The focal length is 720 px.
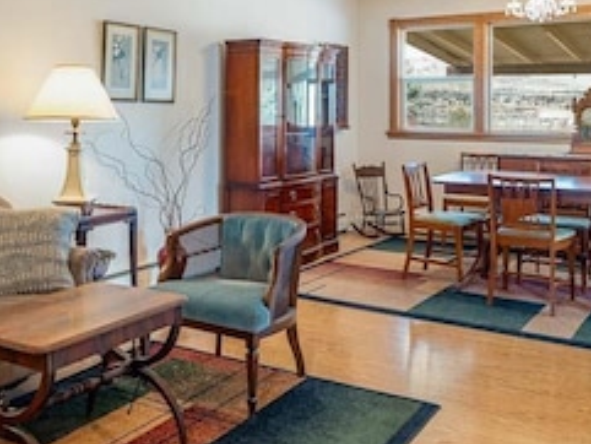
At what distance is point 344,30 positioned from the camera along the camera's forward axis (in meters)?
7.30

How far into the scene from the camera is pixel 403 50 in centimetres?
740

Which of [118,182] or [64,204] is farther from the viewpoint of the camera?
[118,182]

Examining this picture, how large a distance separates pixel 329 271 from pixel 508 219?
1.48 metres

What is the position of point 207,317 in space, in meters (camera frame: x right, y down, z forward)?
(-0.40, 0.41, 3.31)

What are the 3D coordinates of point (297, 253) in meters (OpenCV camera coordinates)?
(0.01, 0.14, 3.48)

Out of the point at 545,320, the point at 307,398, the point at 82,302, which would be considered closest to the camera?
the point at 82,302

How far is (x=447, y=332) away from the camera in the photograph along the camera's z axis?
4.37 meters

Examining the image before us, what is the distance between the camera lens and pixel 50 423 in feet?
10.1

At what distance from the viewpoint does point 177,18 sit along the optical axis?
16.7ft

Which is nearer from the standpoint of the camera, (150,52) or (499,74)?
(150,52)

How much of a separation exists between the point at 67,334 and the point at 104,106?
168cm

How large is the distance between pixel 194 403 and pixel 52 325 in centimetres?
95

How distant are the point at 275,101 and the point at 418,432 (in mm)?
3199

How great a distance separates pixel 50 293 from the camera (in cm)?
332

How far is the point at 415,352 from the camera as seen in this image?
13.2ft

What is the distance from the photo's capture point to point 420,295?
16.9 ft

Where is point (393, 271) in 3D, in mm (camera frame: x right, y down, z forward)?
(774, 361, 5875)

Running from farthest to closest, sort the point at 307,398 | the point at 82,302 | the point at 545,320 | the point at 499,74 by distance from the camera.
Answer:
the point at 499,74 > the point at 545,320 > the point at 307,398 > the point at 82,302

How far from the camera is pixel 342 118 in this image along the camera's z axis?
7.08m

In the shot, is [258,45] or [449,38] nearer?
[258,45]

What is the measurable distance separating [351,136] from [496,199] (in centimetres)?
294

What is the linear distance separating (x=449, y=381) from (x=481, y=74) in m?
4.17
